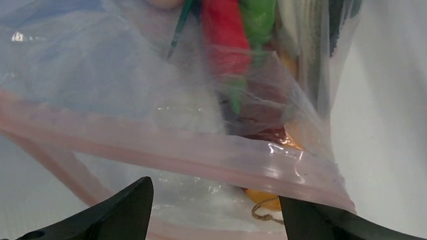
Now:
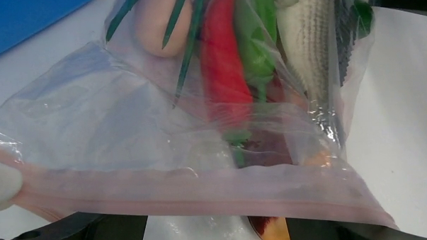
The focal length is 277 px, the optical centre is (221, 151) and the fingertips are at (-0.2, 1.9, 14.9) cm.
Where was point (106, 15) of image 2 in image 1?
out of view
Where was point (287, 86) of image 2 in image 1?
[282, 48]
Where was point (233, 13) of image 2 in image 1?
out of view
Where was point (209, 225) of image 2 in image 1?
[194, 178]
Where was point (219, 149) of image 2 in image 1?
[209, 108]
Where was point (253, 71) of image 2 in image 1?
[253, 28]
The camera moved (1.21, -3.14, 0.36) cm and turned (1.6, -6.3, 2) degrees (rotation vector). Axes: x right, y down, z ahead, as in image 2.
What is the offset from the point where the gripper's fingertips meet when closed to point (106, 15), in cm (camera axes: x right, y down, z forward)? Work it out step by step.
Same point in image 1: out of view, so can't triangulate
Estimated depth ≈ 23.1 cm
Right of the camera ≈ -9.7 cm
Down from the camera ≈ -11.5 cm
Offset = (right, down, depth) - fingertips = (-9.7, -11.5, 23.1) - (-0.2, 1.9, 14.9) = (-9.5, -13.4, 8.2) cm
Between the fingers? no
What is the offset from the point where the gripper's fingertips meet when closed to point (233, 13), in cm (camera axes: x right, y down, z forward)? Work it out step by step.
Same point in image 1: out of view, so can't triangulate
Estimated depth ≈ 21.6 cm
Right of the camera = (x - centre x) × depth / focal length = (233 - 221) × 21.6 / 277 = 0.9 cm
Down from the camera = (y - centre y) × depth / focal length = (13 - 151) × 21.6 / 277 = -10.8 cm
Offset = (right, down, depth) - fingertips = (0.9, -10.8, 21.6) - (-0.2, 1.9, 14.9) = (1.1, -12.7, 6.7) cm
Between the fingers? no
